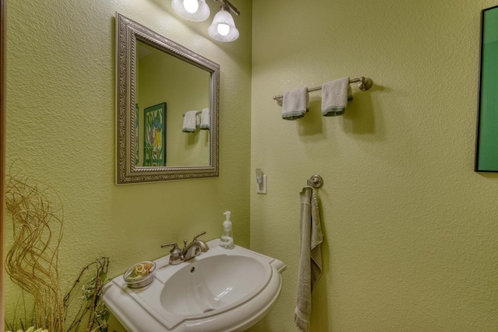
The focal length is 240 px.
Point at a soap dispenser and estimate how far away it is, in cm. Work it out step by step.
Location: (227, 233)
Edges: (226, 248), (227, 211)
Apparent size = √((227 - 226)² + (248 - 211)²) = 37 px
Actual size ≈ 20.1 cm
Depth = focal length × actual size / apparent size = 240 × 20.1 / 37 = 130.4 cm
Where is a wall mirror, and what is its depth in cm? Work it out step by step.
Location: (163, 108)
Edges: (149, 29), (177, 178)
Apparent size = √((177 - 149)² + (178 - 29)²) = 152 px
Actual size ≈ 69.6 cm
Depth = focal length × actual size / apparent size = 240 × 69.6 / 152 = 109.9 cm
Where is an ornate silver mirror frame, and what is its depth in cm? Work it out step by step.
Location: (128, 105)
Edges: (139, 24), (166, 179)
Apparent size = √((166 - 139)² + (179 - 24)²) = 157 px
Actual size ≈ 64.5 cm
Depth = focal length × actual size / apparent size = 240 × 64.5 / 157 = 98.6 cm
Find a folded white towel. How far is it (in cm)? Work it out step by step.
Location: (335, 96)
Edges: (326, 116), (345, 77)
Apparent size = √((345 - 326)² + (116 - 77)²) = 43 px
Actual size ≈ 20.3 cm
Depth = focal length × actual size / apparent size = 240 × 20.3 / 43 = 113.3 cm
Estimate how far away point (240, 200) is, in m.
1.478
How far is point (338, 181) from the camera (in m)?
1.210
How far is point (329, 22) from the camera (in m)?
1.233
